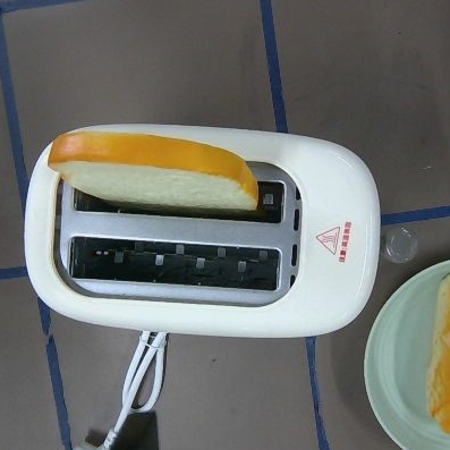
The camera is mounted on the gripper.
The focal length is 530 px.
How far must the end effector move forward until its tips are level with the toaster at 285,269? 16.8 cm
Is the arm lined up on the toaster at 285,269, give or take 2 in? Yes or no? Yes
